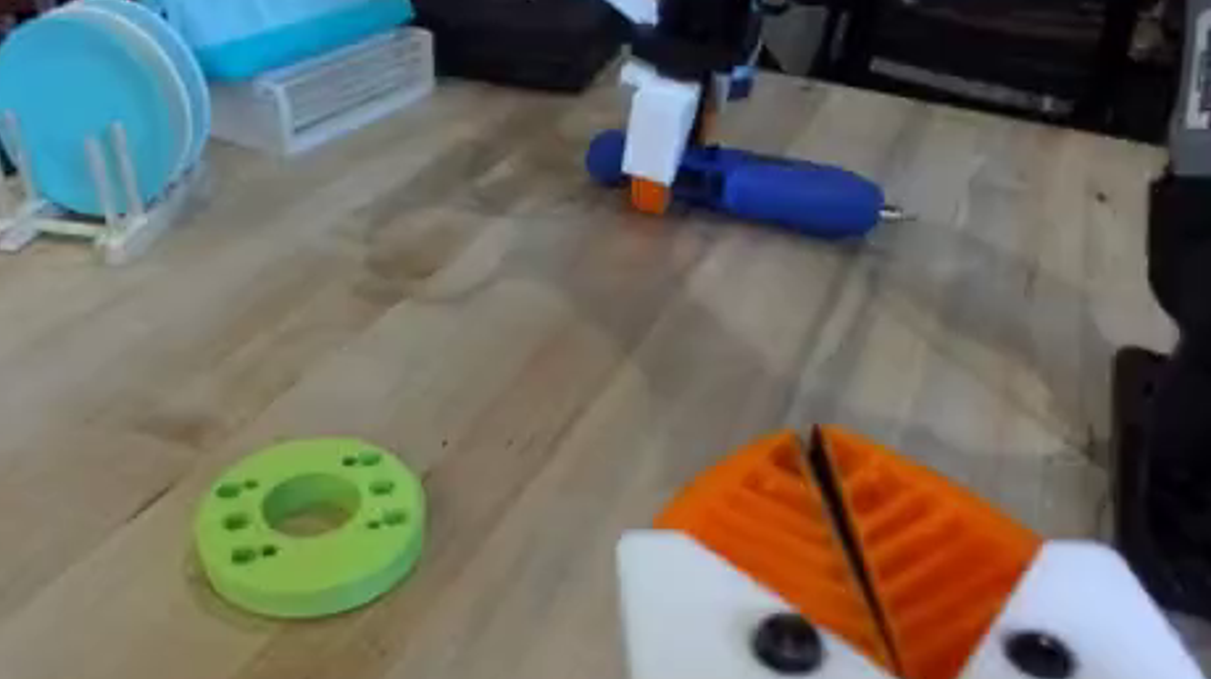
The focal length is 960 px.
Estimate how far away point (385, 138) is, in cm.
75.5
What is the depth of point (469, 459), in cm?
44.8
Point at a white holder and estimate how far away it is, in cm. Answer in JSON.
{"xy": [135, 222], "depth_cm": 58.8}
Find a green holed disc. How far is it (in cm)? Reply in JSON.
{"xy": [311, 511], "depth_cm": 40.8}
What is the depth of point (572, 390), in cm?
49.8
